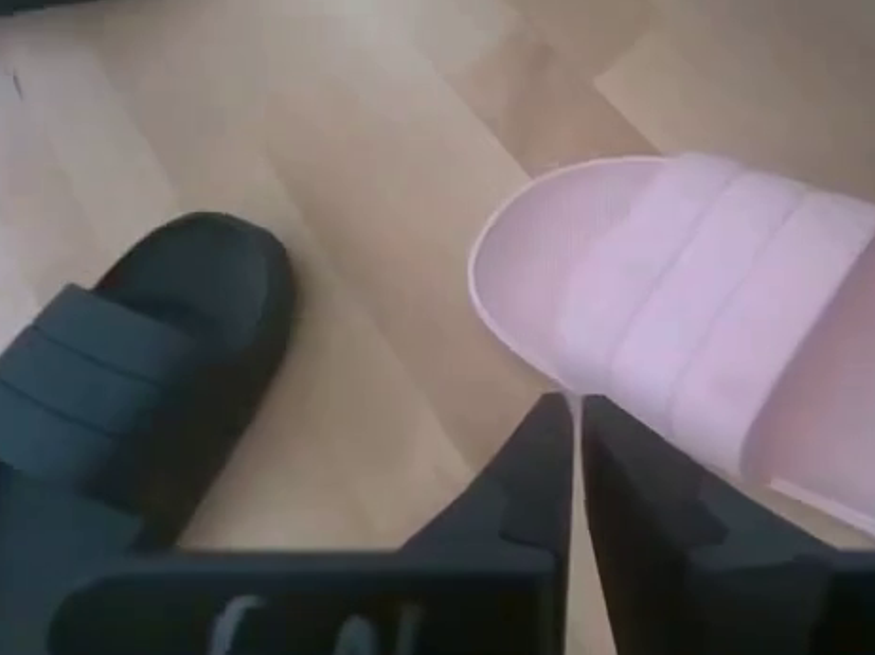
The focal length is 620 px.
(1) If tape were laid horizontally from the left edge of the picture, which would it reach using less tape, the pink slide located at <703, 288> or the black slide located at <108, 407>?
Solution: the black slide
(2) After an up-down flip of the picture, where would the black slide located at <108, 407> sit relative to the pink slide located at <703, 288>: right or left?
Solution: left
